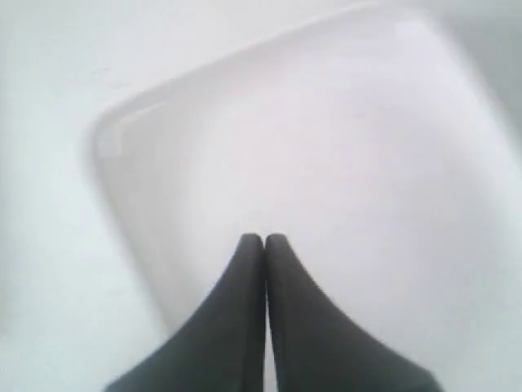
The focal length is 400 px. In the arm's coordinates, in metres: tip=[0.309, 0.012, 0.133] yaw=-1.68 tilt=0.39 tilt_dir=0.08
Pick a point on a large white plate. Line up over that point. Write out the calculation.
Large white plate: at (348, 135)
Spot straight below the gripper: (271, 237)
Gap right in the picture: about 0.048 m
Gap up in the picture: about 0.066 m
Picture right, in the arm's axes = (cos(yaw), sin(yaw)) = (cos(-1.68), sin(-1.68)) = (-0.109, -0.994)
Picture up, in the arm's axes = (-sin(yaw), cos(yaw)) = (0.994, -0.109)
Move = gap right * picture right + gap up * picture up = 0.048 * (-0.109, -0.994) + 0.066 * (0.994, -0.109) = (0.060, -0.055) m
Target = tip + move = (0.309, 0.012) + (0.060, -0.055) = (0.369, -0.043) m
Distance to move = sqrt(0.060^2 + (-0.055)^2) = 0.081 m
Lined up to begin with (within 0.02 m)? 0.081 >= 0.02, so no
